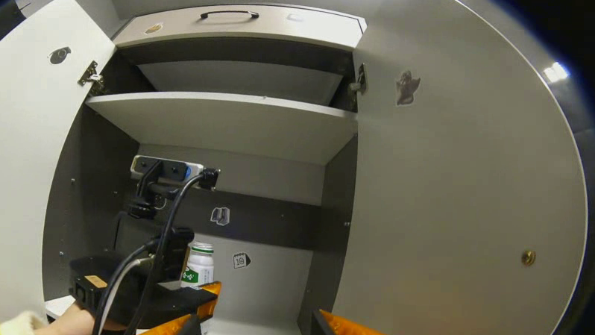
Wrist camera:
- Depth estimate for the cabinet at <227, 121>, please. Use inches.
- Around 15.8 inches.
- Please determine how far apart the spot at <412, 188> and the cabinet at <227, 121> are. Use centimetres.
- Around 32.6 centimetres.
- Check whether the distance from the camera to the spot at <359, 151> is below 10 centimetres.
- No.
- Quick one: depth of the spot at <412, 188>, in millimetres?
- Around 179 millimetres.
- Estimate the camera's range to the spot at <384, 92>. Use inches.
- Around 10.2 inches.
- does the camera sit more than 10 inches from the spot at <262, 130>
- Yes.
